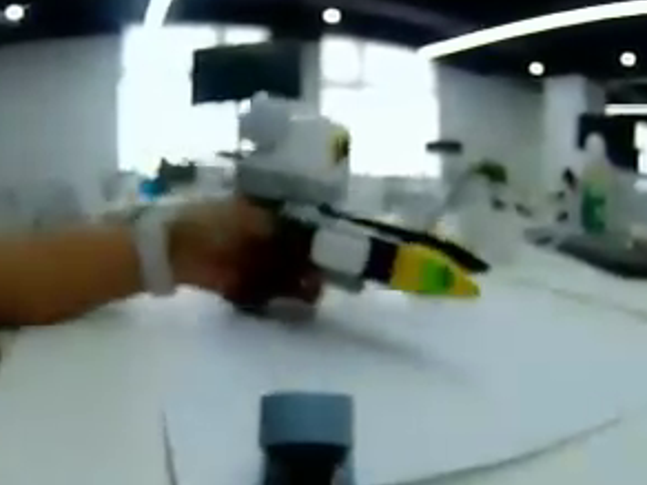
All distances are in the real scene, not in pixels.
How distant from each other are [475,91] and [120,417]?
5834mm

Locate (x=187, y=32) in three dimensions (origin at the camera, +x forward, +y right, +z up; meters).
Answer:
(4.151, -1.279, 2.098)

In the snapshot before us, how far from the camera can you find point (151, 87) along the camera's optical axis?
4.06 m

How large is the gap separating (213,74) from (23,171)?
2.45 meters

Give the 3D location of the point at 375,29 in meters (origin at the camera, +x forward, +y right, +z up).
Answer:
(4.870, 0.596, 2.391)

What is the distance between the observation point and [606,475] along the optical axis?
14.0 cm

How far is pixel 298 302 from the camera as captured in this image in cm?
38.0

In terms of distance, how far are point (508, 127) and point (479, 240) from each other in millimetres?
5452

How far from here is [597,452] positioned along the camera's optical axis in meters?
0.15

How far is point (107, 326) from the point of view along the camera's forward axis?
0.31 meters

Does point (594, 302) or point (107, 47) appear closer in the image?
point (594, 302)

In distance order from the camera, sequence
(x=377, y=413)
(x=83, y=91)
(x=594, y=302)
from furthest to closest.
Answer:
(x=83, y=91)
(x=594, y=302)
(x=377, y=413)

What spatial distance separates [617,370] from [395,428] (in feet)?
0.52

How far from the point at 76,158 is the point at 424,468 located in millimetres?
4372

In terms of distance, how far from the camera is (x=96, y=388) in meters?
0.21

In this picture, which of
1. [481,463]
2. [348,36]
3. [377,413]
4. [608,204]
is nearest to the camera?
[481,463]

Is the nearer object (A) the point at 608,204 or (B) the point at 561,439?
(B) the point at 561,439

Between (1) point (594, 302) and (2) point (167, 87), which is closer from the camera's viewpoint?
(1) point (594, 302)

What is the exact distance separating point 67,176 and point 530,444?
4.37 m

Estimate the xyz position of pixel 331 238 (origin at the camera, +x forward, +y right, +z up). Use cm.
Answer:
(29.6, 0.5, 0.3)

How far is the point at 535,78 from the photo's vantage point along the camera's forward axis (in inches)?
220.78

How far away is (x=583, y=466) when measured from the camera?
0.15 m

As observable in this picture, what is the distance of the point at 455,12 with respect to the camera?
441.8 centimetres
